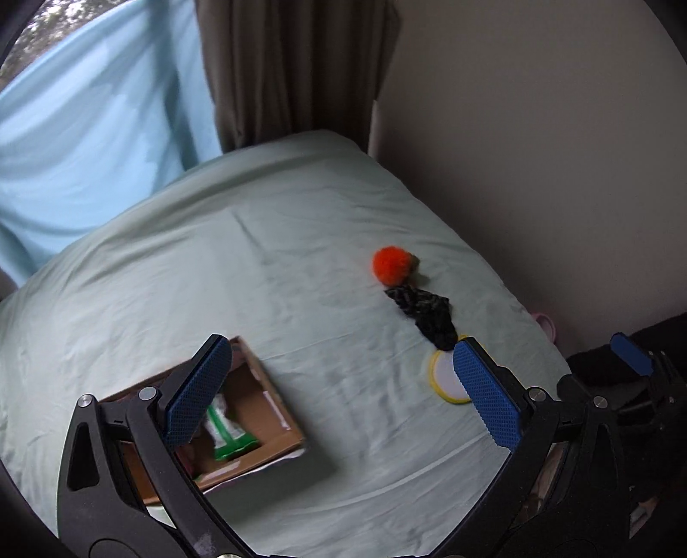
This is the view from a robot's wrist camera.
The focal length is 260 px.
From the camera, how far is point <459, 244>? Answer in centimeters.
63 cm
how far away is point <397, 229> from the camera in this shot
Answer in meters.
0.65 m
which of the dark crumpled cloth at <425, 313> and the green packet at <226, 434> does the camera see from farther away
the dark crumpled cloth
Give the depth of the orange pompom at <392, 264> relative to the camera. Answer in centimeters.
50 cm
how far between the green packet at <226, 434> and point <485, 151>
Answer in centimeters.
83 cm
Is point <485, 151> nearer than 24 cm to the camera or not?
no
